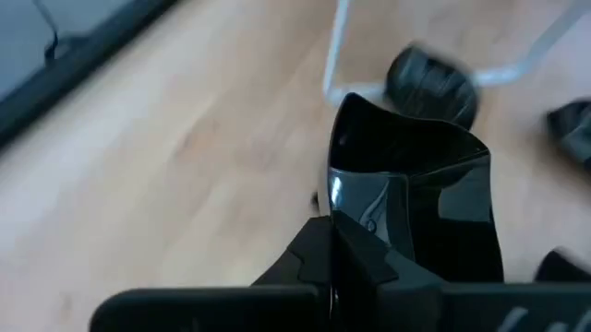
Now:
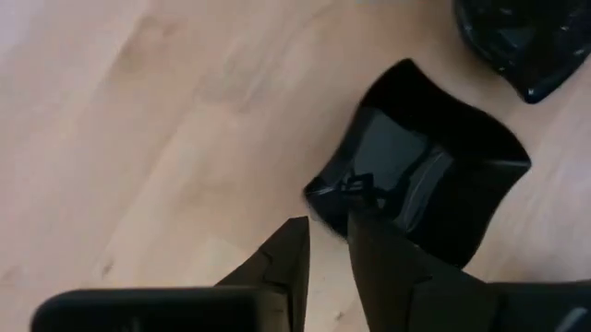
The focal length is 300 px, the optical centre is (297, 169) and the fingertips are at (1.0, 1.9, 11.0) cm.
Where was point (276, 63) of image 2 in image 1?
[284, 139]
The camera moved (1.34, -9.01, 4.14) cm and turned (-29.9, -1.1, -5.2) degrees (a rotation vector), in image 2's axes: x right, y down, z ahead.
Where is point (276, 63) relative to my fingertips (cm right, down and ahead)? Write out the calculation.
Same point in image 1: (284, 139)
Lens distortion: small
Without the rotation = (284, 139) rotated by (29.9, 1.1, 5.2) degrees = (299, -47)
Disparity in y = -47 - 63 = -110 px
Pixels from centre = -47 - 169 = -216 px
Depth = (focal length * move down - pixels from centre * move ahead) / disparity = (300 * (-9.01) - (-216) * 4.14) / (-110) = (-2703 - (-894.24)) / (-110) = -1808.76 / (-110) = 16.4 cm
Right of the camera = (x - centre x) * depth / focal length = (276 - 297) * 16.4 / 300 = -1.1 cm
Down from the camera = (y - centre y) * depth / focal length = (63 - 169) * 16.4 / 300 = -5.8 cm
From the fingertips = (right, down, depth) - fingertips = (-1.1, -5.8, 16.4) - (1.0, 1.9, 11.0) = (-2.1, -7.7, 5.4) cm
Between the fingers? no
